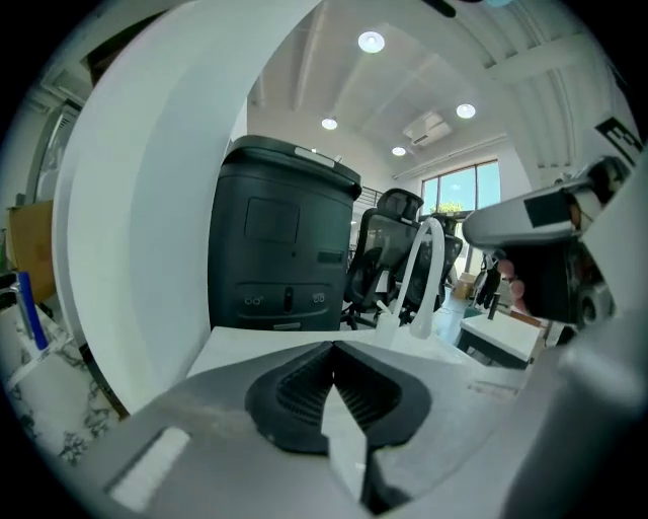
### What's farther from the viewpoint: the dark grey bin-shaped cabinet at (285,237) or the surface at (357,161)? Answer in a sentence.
The farther one is the surface at (357,161).

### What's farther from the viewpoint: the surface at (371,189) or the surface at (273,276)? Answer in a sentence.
The farther one is the surface at (371,189).

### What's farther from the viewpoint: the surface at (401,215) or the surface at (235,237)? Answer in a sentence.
The farther one is the surface at (401,215).

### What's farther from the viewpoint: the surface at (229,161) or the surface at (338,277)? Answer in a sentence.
The farther one is the surface at (338,277).

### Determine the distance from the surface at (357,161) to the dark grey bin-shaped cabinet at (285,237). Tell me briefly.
Around 6157 millimeters, point to point.

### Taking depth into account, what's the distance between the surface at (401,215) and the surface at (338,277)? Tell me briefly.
Around 587 millimeters, point to point.

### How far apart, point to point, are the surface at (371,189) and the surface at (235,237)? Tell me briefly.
approx 6391 millimeters

